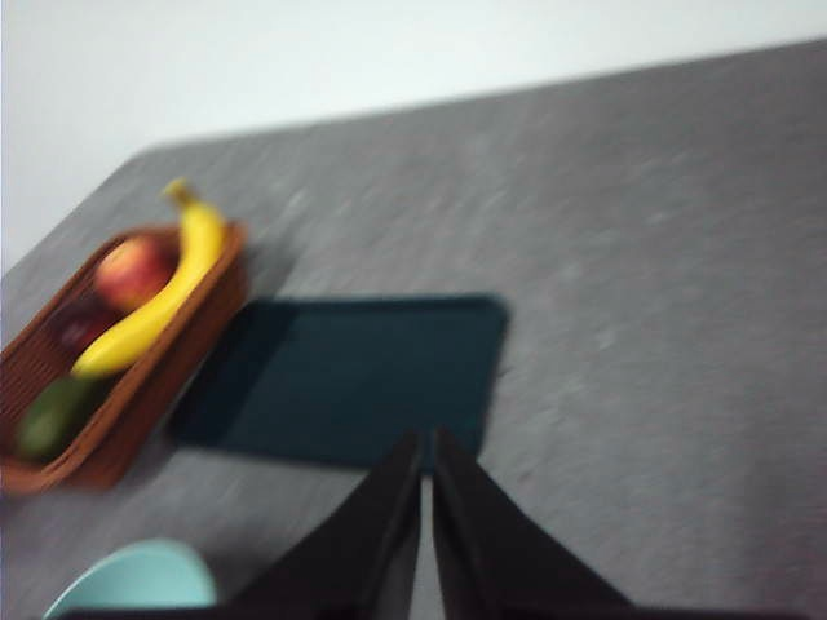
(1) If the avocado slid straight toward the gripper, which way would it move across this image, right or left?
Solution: right
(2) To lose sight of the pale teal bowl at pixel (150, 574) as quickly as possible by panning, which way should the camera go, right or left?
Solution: right
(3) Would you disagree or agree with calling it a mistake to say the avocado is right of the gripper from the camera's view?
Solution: agree
